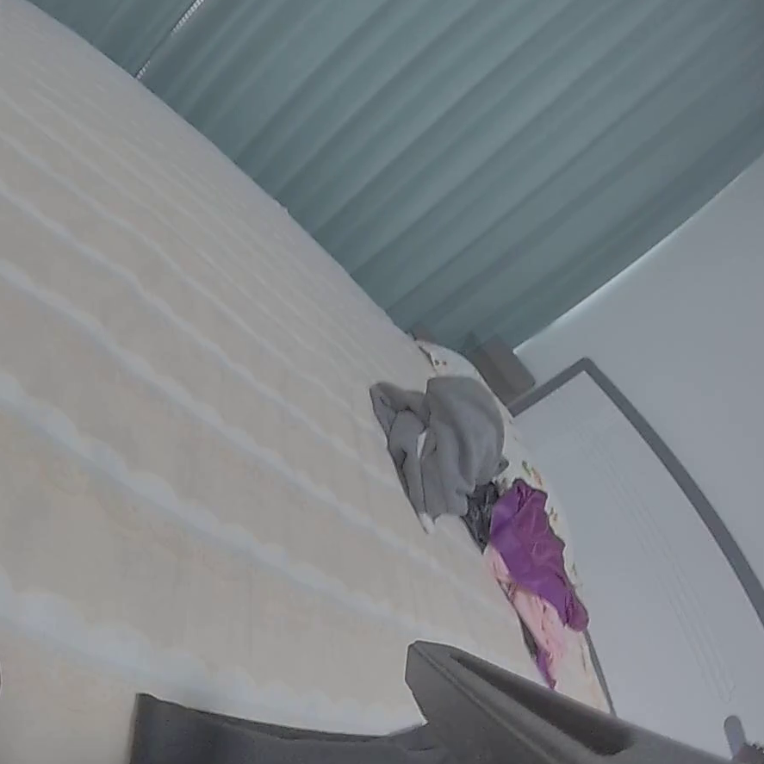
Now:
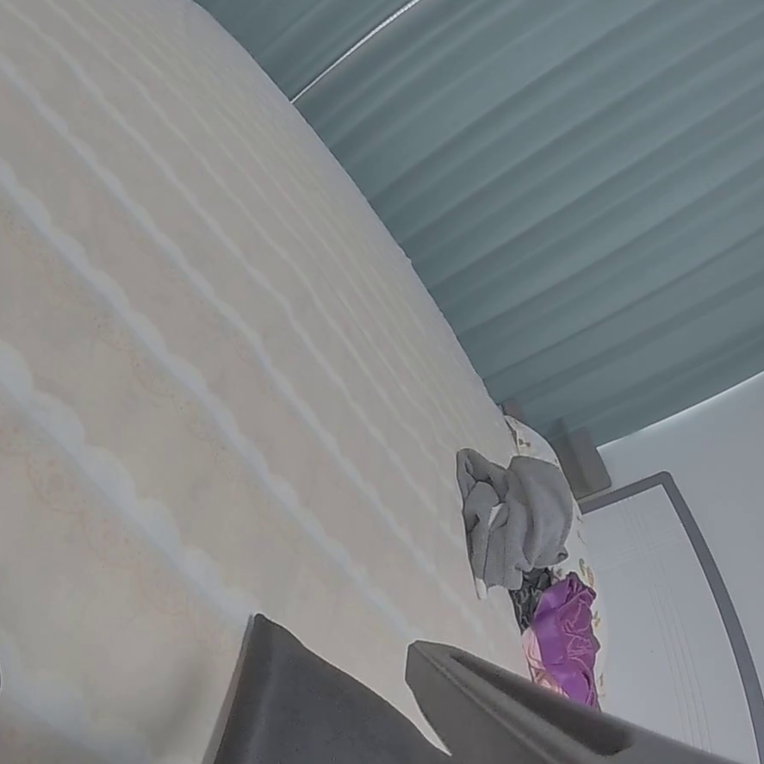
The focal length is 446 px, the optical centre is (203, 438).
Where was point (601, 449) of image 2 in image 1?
[517, 351]
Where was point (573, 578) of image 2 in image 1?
[520, 484]
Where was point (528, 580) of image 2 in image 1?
[474, 499]
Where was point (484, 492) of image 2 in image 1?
[406, 422]
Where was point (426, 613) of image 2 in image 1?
[369, 571]
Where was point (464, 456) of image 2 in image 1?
[378, 391]
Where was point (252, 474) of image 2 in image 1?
[106, 478]
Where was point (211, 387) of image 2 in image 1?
[35, 389]
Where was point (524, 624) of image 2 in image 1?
[482, 543]
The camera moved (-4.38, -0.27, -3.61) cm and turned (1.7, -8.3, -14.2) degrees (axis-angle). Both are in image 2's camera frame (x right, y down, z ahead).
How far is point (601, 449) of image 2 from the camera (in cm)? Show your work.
In image 1: (517, 351)
Lens distortion: too large to triangulate
Depth ≈ 136.3 cm
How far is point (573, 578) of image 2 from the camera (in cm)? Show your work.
In image 1: (520, 484)
Lens distortion: too large to triangulate
Depth ≈ 56.0 cm
